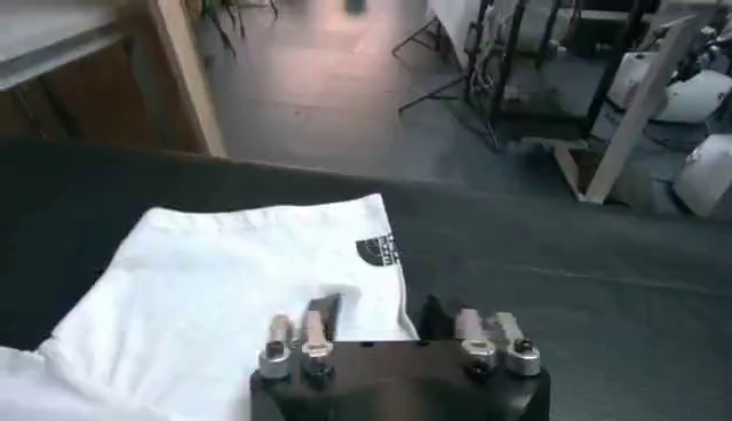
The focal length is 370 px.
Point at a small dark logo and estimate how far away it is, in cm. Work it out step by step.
Position in the image: (376, 251)
Endpoints: (359, 256), (396, 248)
Span in the image = √((396 − 359)² + (256 − 248)²) = 38 px
Physical span ≈ 2.4 cm
Distance from the camera = focal length × physical span ÷ span in the image = 370 × 2.4 ÷ 38 = 23.4 cm
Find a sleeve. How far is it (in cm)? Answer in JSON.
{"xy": [252, 275], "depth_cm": 21.9}
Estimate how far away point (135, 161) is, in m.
0.303
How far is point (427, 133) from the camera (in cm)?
189.4
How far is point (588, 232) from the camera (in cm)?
25.2
